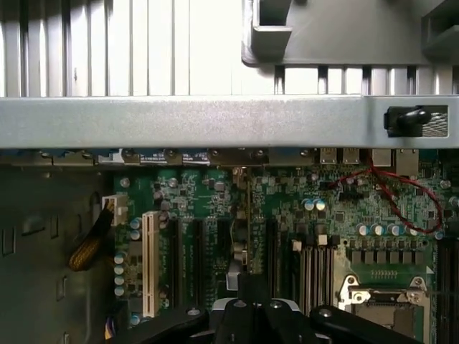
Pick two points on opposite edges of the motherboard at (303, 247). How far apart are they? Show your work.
Actual span ≈ 27.6 cm
Edges: (115, 247), (440, 247)
Span in pixels = 440 - 115 = 325 px
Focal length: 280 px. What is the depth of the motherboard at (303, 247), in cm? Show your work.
Depth = focal length · actual span / span in pixels = 280 · 27.6 / 325 = 23.8 cm
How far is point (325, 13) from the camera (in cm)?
24.9
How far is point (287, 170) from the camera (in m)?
0.239
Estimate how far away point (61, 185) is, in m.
0.185
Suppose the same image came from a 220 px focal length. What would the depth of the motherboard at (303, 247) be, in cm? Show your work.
Depth = focal length · actual span / span in pixels = 220 · 27.6 / 325 = 18.7 cm
